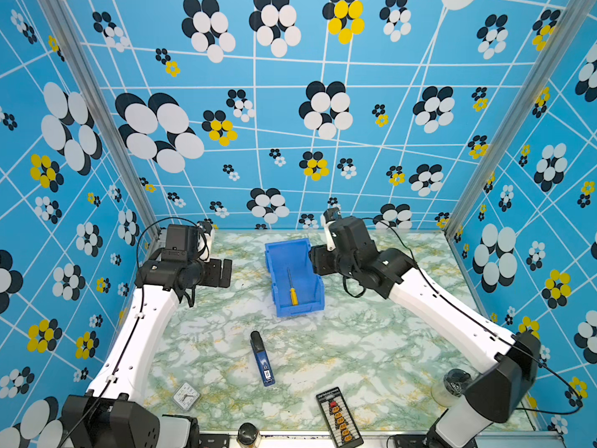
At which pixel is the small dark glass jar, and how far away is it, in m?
(248, 435), 0.678 m
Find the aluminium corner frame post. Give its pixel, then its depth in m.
(53, 6), 0.690 m
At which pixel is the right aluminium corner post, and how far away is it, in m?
(580, 8), 0.687 m
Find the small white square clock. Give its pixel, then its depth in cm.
(186, 396), 81.5 cm
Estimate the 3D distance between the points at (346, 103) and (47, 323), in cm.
96.7
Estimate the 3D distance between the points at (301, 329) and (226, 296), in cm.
27.6
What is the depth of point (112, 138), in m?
0.934
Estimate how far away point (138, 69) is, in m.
0.820
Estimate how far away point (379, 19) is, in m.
0.744
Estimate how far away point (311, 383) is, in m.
0.858
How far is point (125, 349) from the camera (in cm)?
44.3
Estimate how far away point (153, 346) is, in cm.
48.0
